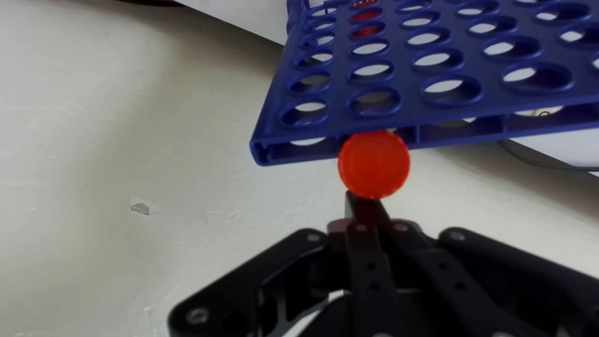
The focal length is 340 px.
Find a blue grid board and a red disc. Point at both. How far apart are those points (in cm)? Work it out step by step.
Blue grid board: pixel (391, 99), depth ≈ 16.7 cm
Red disc: pixel (373, 165), depth ≈ 15.2 cm
Difference across the image ≈ 3.4 cm
Depth difference = 16.7 - 15.2 = 1.5 cm
Total distance = √(difference across the image² + depth difference²) = √(3.4² + 1.5²) = 3.7 cm
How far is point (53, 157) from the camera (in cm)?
25.1
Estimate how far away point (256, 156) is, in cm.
17.1
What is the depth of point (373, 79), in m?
0.185
